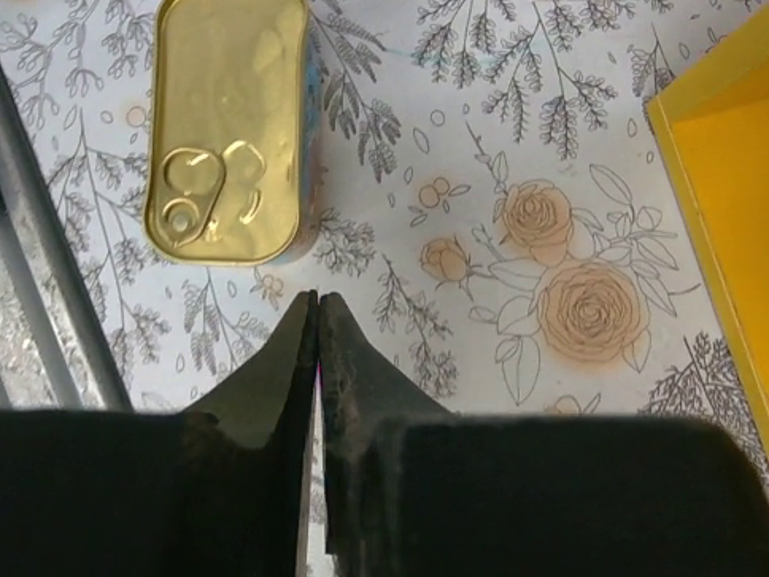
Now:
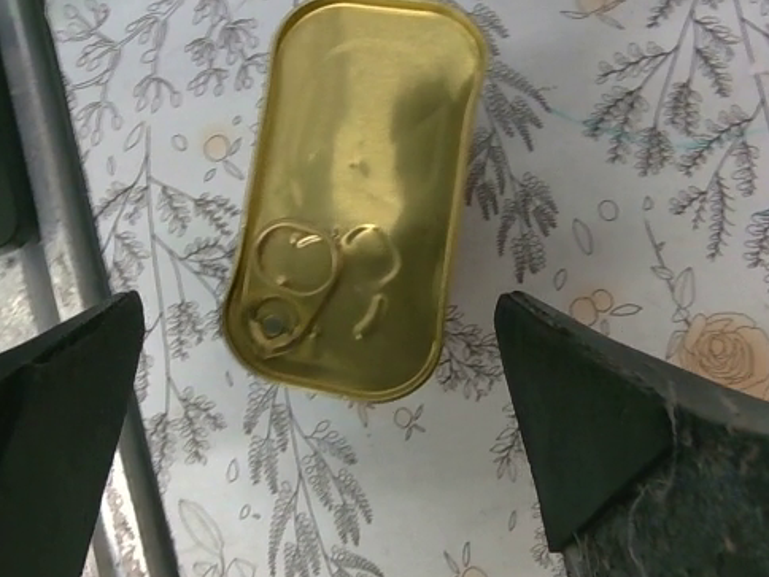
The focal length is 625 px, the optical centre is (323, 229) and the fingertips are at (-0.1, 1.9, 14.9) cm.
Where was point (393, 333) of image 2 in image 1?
[267, 215]
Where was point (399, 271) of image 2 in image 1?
[265, 170]
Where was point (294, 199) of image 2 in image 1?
[186, 132]
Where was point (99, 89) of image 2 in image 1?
[37, 85]
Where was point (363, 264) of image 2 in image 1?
[239, 169]
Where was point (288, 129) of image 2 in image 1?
[175, 84]
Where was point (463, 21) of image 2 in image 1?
out of view
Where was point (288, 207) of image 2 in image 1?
[182, 138]
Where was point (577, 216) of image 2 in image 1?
[415, 126]
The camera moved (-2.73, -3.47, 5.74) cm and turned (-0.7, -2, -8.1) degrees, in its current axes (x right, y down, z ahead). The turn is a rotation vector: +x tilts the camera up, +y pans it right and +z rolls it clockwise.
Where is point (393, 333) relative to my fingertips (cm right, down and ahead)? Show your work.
In image 1: (267, 215)
Lens distortion: small
Corrected for the turn = (267, 215) rotated by (0.7, 2, 8.1) degrees = (292, 201)
Parallax in y = 201 - 333 = -132 px
Pixels from centre = 201 - 229 = -28 px
Depth = (focal length × move down - pixels from centre × move ahead) / parallax = (625 × (-3.47) - (-28) × 5.74) / (-132) = (-2168.75 - (-160.72)) / (-132) = -2008.03 / (-132) = 15.2 cm
Right of the camera = (x - centre x) × depth / focal length = (393 - 323) × 15.2 / 625 = 1.7 cm
Down from the camera = (y - centre y) × depth / focal length = (333 - 229) × 15.2 / 625 = 2.5 cm
Offset = (right, down, depth) - fingertips = (1.7, 2.5, 15.2) - (-0.1, 1.9, 14.9) = (1.8, 0.6, 0.3) cm
If I closed now, would that point be between the fingertips? yes
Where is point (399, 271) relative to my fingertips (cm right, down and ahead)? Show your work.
In image 1: (265, 170)
Lens distortion: small
Corrected for the turn = (265, 170) rotated by (0.7, 2, 8.1) degrees = (296, 156)
Parallax in y = 156 - 271 = -115 px
Pixels from centre = 156 - 229 = -73 px
Depth = (focal length × move down - pixels from centre × move ahead) / parallax = (625 × (-3.47) - (-73) × 5.74) / (-115) = (-2168.75 - (-419.02)) / (-115) = -1749.73 / (-115) = 15.2 cm
Right of the camera = (x - centre x) × depth / focal length = (399 - 323) × 15.2 / 625 = 1.8 cm
Down from the camera = (y - centre y) × depth / focal length = (271 - 229) × 15.2 / 625 = 1.0 cm
Offset = (right, down, depth) - fingertips = (1.8, 1.0, 15.2) - (-0.1, 1.9, 14.9) = (1.9, -0.9, 0.3) cm
If I closed now, would that point be between the fingertips? maybe
